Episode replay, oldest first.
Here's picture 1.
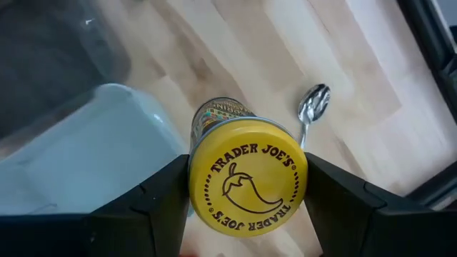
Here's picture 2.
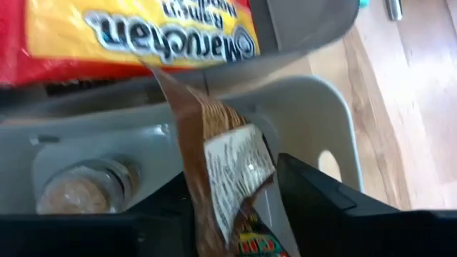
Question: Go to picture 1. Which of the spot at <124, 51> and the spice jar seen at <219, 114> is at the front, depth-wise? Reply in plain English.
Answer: The spice jar seen at <219, 114> sits closer.

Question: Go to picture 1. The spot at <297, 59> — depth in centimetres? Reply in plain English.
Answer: Its depth is about 27.5 cm.

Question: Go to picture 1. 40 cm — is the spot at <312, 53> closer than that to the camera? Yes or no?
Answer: yes

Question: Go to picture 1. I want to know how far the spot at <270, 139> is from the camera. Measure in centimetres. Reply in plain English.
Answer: 8.5 cm, roughly.

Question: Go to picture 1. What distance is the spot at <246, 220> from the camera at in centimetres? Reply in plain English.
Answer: About 9.4 cm from the camera.

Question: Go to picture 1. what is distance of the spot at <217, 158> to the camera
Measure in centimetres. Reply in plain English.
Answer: Estimated at 8.5 cm.

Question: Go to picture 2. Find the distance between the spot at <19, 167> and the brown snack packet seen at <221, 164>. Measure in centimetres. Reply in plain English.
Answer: Approximately 13.6 cm.

